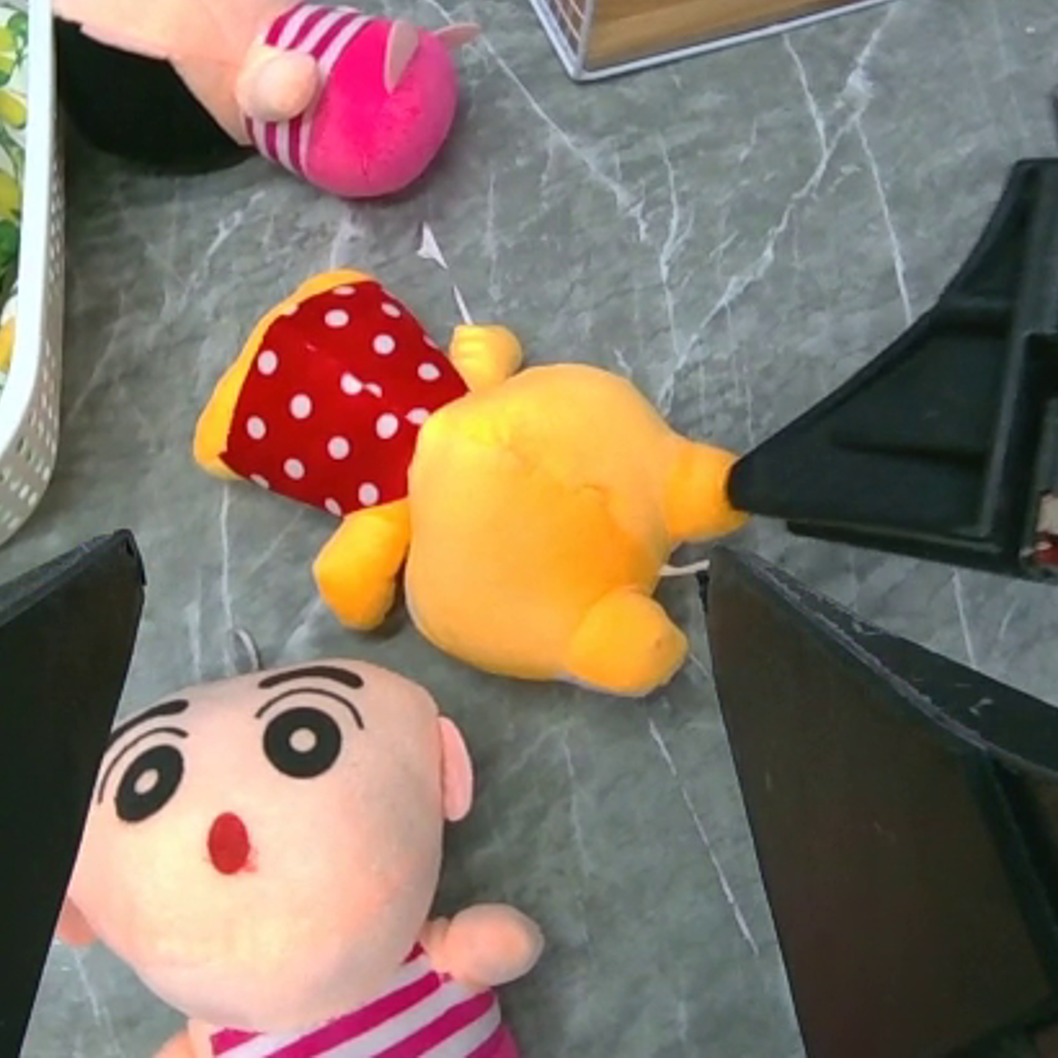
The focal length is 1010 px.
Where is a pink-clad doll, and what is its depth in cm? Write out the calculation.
Location: (336, 91)
Endpoints: (54, 11), (454, 114)
Size in the image = √((454 − 54)² + (114 − 11)²) = 413 px
Physical size ≈ 16.5 cm
Distance = focal length × physical size ÷ size in the image = 1010 × 16.5 ÷ 413 = 40.4 cm
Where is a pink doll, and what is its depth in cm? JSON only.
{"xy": [272, 806], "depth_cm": 27.1}
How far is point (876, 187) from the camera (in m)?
0.472
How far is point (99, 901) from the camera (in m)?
0.273
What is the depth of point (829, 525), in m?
0.282
